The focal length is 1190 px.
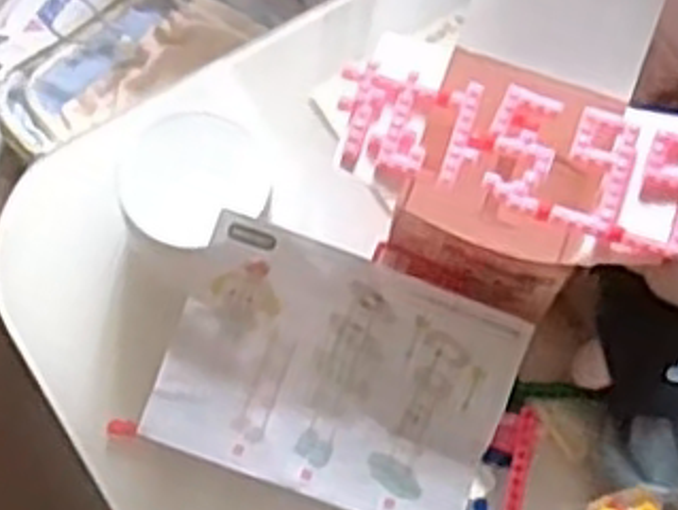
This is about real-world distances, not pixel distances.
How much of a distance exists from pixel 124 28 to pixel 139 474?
36.9 cm

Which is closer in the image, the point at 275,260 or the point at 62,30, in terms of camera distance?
the point at 275,260

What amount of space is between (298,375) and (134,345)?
8.6cm

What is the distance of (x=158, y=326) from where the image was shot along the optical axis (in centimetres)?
58.6

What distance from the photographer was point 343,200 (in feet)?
2.239

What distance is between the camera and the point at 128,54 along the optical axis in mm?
846

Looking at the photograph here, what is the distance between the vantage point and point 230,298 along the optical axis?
1.910ft

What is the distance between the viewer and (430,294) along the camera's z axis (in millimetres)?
592

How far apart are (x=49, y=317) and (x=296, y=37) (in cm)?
22.0

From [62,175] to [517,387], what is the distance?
0.271 metres

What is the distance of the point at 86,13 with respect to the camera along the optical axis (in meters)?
0.865

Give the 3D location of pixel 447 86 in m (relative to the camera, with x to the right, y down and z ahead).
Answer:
(0.053, -0.083, 0.590)

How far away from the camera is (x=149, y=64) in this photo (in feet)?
2.764

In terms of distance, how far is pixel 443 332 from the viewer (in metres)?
0.592

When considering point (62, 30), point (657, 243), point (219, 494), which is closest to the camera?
point (657, 243)

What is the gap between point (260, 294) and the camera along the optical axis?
1.920ft

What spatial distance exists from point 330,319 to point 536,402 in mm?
120

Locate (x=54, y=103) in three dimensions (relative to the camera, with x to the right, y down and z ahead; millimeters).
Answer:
(-200, -107, 829)

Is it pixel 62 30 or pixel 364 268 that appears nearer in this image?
pixel 364 268

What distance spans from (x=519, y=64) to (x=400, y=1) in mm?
143

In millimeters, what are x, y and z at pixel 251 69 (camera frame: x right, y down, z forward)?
(-51, -108, 692)

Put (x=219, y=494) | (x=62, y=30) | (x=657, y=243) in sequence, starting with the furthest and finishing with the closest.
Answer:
(x=62, y=30) → (x=219, y=494) → (x=657, y=243)
